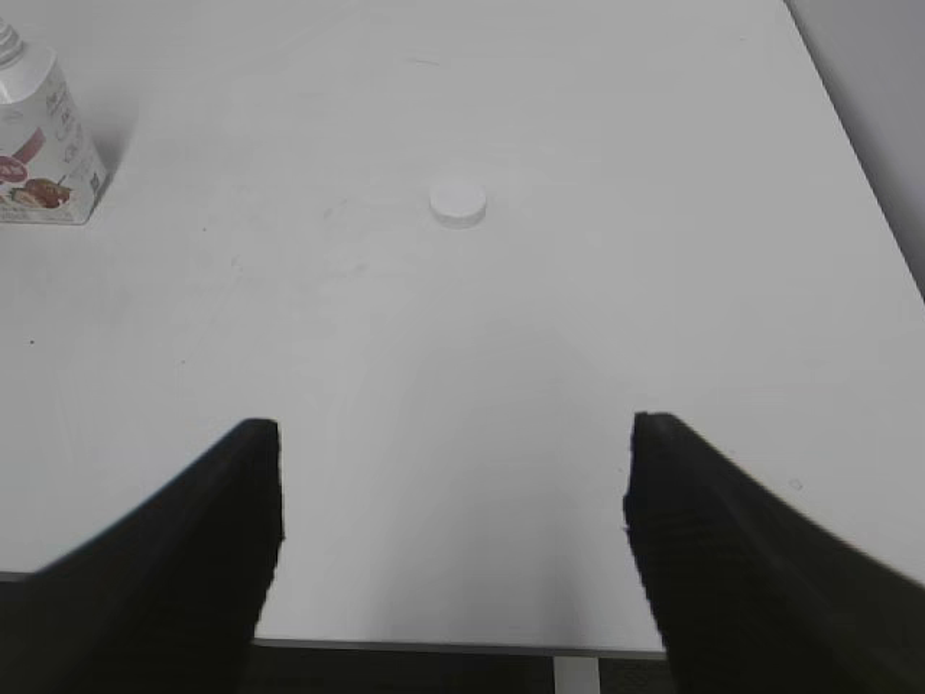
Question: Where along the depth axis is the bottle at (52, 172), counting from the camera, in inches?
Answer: 16.7

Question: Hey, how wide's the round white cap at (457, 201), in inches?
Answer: 1.5

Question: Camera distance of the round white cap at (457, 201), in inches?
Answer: 19.0

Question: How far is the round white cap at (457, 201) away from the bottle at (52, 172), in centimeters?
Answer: 24.6

